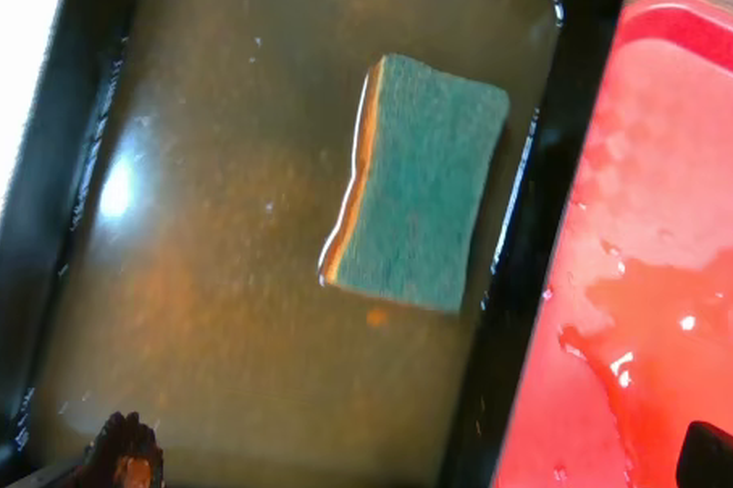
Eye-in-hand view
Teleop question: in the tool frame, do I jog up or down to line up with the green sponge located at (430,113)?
up
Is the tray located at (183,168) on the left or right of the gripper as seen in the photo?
left
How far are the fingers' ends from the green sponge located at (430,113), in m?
~0.137 m
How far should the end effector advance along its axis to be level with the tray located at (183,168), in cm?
~13.0 cm
